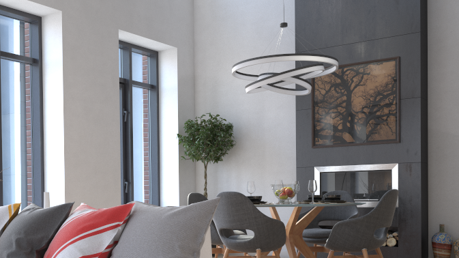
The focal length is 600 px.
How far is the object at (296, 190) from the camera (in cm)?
611.3
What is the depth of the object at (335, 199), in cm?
551.6
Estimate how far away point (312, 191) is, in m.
5.73
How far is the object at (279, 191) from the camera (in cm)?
561.8
